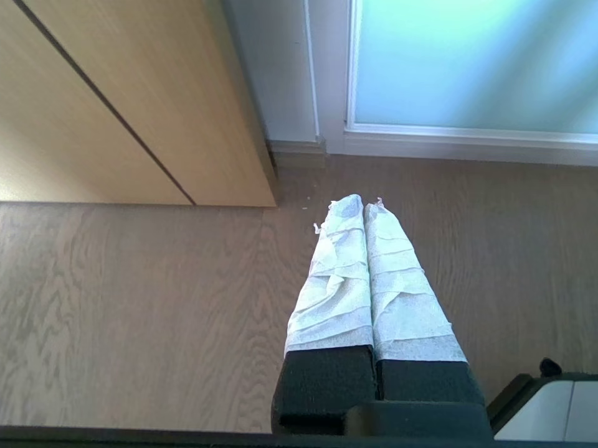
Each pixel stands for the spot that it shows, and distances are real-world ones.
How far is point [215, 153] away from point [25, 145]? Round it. 10 inches
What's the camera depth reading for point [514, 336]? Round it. 26 inches
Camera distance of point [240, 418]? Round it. 25 inches
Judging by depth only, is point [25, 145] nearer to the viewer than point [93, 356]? yep
